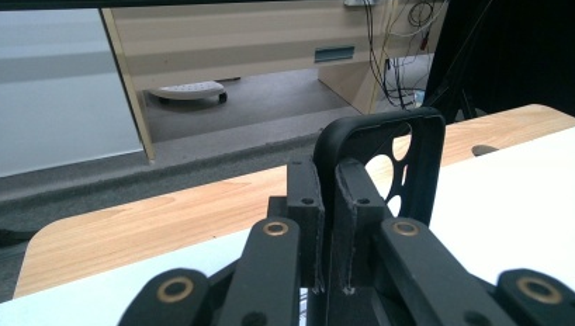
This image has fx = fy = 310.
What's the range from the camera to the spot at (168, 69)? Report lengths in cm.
119 cm or so.
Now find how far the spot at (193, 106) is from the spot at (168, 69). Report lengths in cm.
Around 58 cm.
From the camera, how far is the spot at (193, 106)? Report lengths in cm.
Roughly 177 cm from the viewpoint.
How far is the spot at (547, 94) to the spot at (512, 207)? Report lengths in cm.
It's about 128 cm.
